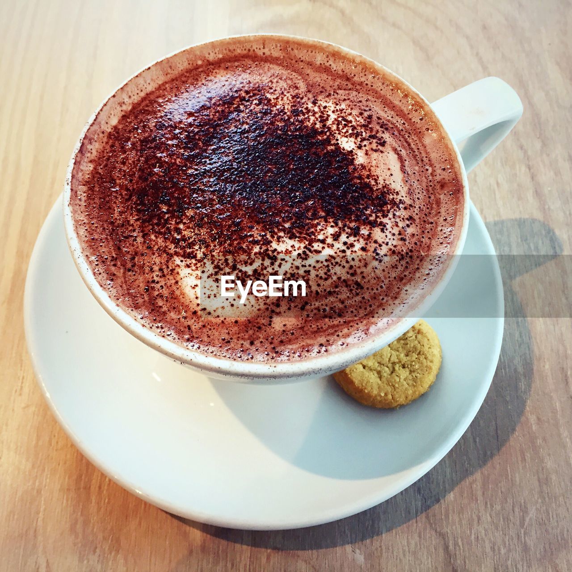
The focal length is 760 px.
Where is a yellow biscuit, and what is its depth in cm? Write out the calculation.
Location: (395, 370)
Edge pixels: (351, 395), (439, 343)
Size in pixels = sqrt((439 - 351)**2 + (395 - 343)**2) = 102 px
Actual size ~ 3.3 cm
Depth = focal length * actual size / size in pixels = 760 * 3.3 / 102 = 24.6 cm
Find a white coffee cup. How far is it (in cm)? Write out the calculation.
Location: (461, 127)
Edge pixels: (91, 292), (520, 116)
Size in pixels = sqrt((520 - 91)**2 + (292 - 116)**2) = 464 px
Actual size ~ 14.0 cm
Depth = focal length * actual size / size in pixels = 760 * 14.0 / 464 = 22.9 cm
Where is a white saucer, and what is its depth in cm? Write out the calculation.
Location: (251, 422)
Edge pixels: (45, 395), (474, 416)
Size in pixels = sqrt((474 - 45)**2 + (416 - 395)**2) = 430 px
Actual size ~ 13.3 cm
Depth = focal length * actual size / size in pixels = 760 * 13.3 / 430 = 23.5 cm
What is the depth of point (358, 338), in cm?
19.8
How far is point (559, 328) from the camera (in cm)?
27.4
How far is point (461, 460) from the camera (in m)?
0.246
